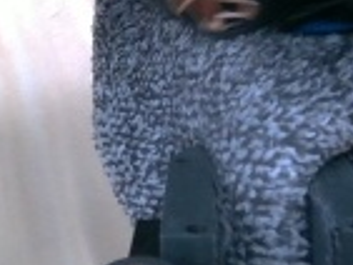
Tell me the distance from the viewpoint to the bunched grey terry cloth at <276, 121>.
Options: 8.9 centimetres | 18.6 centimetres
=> 8.9 centimetres
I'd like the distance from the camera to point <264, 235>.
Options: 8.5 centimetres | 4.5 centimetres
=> 8.5 centimetres
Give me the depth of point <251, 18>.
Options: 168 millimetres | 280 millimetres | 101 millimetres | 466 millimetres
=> 101 millimetres
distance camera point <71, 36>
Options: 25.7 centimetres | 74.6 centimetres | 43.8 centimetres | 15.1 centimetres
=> 25.7 centimetres
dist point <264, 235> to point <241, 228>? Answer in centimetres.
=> 0.4 centimetres
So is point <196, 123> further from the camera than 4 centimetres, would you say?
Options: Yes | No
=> Yes
